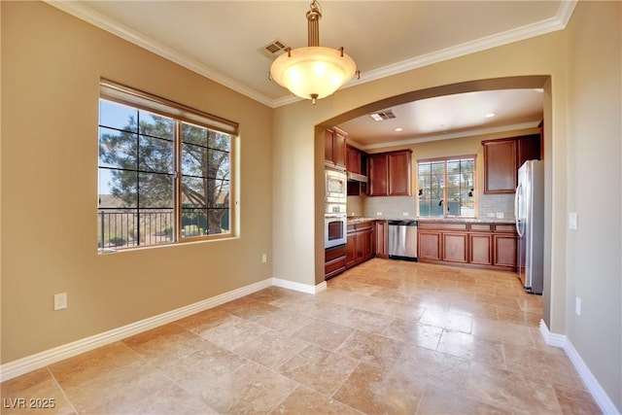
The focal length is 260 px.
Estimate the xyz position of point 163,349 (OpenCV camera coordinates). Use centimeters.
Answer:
(-123, 118, 216)

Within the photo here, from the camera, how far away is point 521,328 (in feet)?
8.27

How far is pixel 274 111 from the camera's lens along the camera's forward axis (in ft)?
13.0

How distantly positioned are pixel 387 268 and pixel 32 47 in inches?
205

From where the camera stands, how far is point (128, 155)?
246 cm

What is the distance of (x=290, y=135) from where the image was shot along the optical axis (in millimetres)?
3799

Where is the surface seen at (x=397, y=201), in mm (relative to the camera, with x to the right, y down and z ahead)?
(2100, -141, 6254)

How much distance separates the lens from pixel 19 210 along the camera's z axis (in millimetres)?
1830

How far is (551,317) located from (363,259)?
339 centimetres

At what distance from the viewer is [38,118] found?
1.92m

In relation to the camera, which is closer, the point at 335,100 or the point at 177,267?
the point at 177,267

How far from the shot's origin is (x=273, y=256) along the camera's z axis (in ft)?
13.0

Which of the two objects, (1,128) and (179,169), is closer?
(1,128)

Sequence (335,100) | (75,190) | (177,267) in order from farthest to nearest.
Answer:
(335,100), (177,267), (75,190)

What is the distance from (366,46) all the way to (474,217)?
4.45 m

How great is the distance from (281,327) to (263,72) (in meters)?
2.87

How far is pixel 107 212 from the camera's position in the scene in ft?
7.64

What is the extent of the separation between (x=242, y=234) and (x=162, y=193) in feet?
3.69

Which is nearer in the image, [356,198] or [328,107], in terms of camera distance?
[328,107]

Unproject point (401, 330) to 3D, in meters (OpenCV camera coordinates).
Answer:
(0.87, 1.18, 2.47)

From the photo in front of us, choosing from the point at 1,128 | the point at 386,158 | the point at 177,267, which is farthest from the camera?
the point at 386,158

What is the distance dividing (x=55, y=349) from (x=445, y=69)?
4215 millimetres

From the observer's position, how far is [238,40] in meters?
2.51
